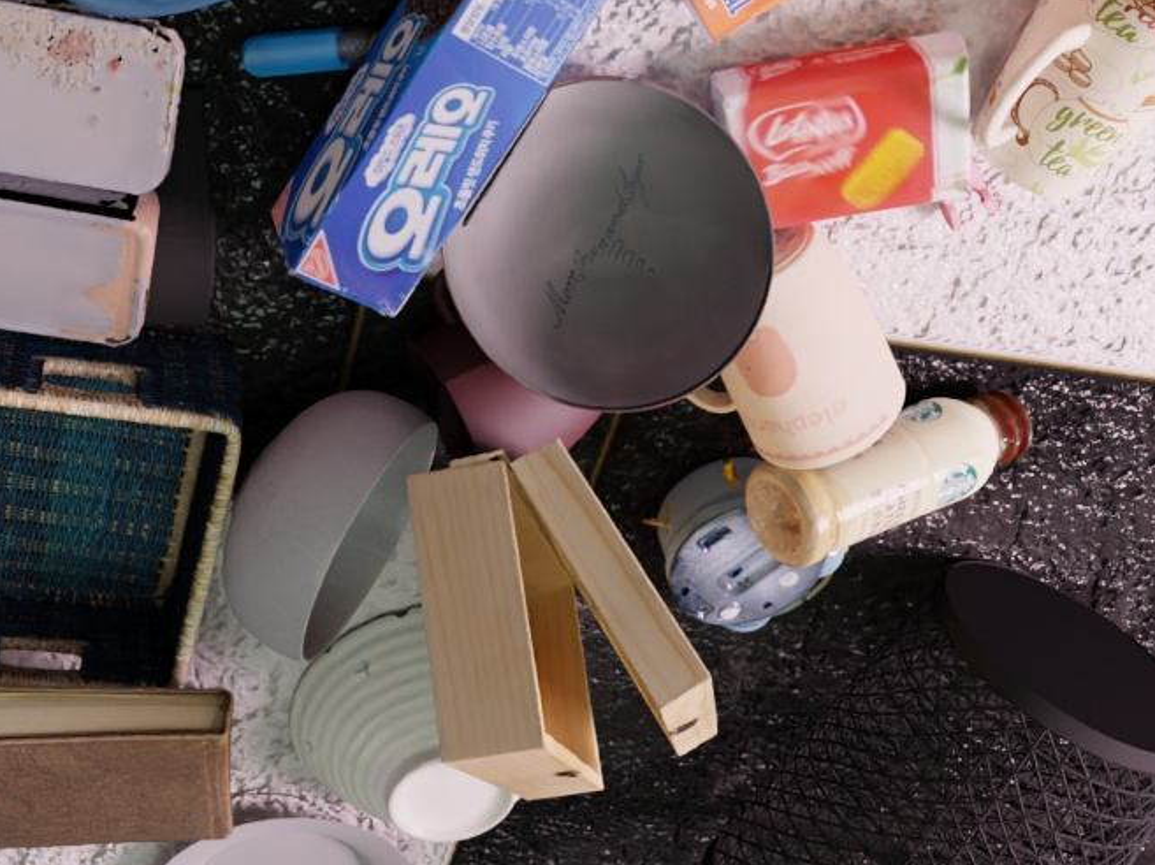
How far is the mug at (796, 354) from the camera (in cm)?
79.7
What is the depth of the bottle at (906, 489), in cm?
84.4
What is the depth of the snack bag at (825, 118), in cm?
74.4
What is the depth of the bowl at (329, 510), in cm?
78.6
